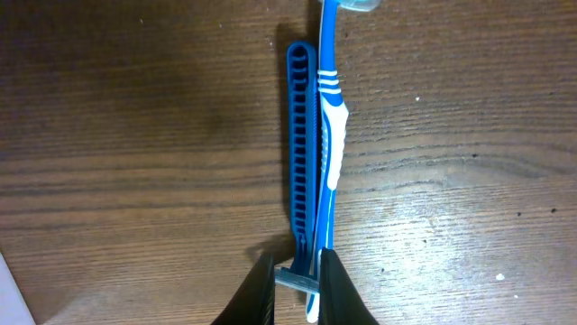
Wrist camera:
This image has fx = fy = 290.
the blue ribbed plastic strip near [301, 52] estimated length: 108 mm
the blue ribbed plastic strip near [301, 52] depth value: 119 mm
